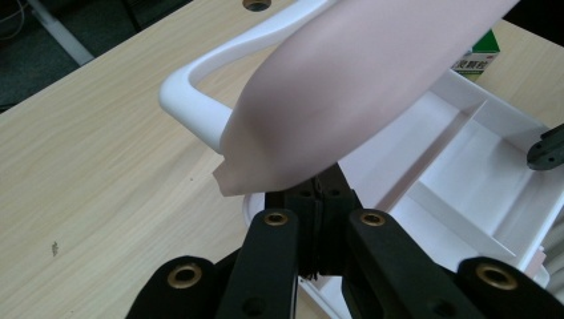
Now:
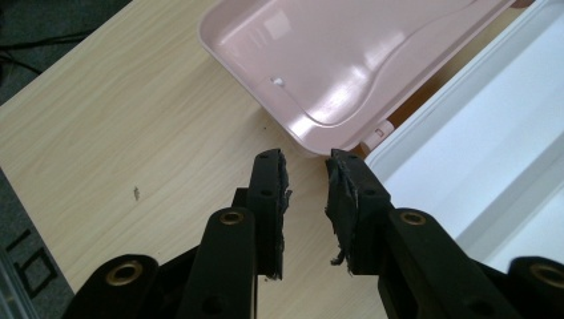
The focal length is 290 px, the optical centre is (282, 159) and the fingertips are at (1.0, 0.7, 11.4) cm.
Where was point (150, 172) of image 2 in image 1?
[73, 226]
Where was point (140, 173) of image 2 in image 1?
[61, 228]
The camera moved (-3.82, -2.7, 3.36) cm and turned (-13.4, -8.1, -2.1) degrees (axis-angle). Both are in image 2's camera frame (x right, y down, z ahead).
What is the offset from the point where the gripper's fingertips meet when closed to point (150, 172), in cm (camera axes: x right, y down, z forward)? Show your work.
Same point in image 1: (73, 226)
Lens distortion: small
Without the rotation = (73, 226) rotated by (13.4, 8.1, 2.1) degrees = (133, 148)
Parallax in y = 148 - 172 = -24 px
Pixels from centre = 148 - 159 = -11 px
Depth = (focal length * move down - pixels from centre * move ahead) / parallax = (290 * (-2.7) - (-11) * 3.36) / (-24) = (-783 - (-36.96)) / (-24) = -746.04 / (-24) = 31.1 cm
Right of the camera = (x - centre x) * depth / focal length = (150 - 282) * 31.1 / 290 = -14.2 cm
Down from the camera = (y - centre y) * depth / focal length = (172 - 159) * 31.1 / 290 = 1.4 cm
Offset = (right, down, depth) - fingertips = (-14.2, 1.4, 31.1) - (1.0, 0.7, 11.4) = (-15.2, 0.7, 19.7) cm
Between the fingers? no
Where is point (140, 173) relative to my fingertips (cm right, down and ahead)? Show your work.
Same point in image 1: (61, 228)
Lens distortion: small
Without the rotation = (61, 228) rotated by (13.4, 8.1, 2.1) degrees = (123, 149)
Parallax in y = 149 - 173 = -24 px
Pixels from centre = 149 - 159 = -10 px
Depth = (focal length * move down - pixels from centre * move ahead) / parallax = (290 * (-2.7) - (-10) * 3.36) / (-24) = (-783 - (-33.6)) / (-24) = -749.4 / (-24) = 31.2 cm
Right of the camera = (x - centre x) * depth / focal length = (140 - 282) * 31.2 / 290 = -15.3 cm
Down from the camera = (y - centre y) * depth / focal length = (173 - 159) * 31.2 / 290 = 1.5 cm
Offset = (right, down, depth) - fingertips = (-15.3, 1.5, 31.2) - (1.0, 0.7, 11.4) = (-16.3, 0.8, 19.8) cm
Between the fingers? no
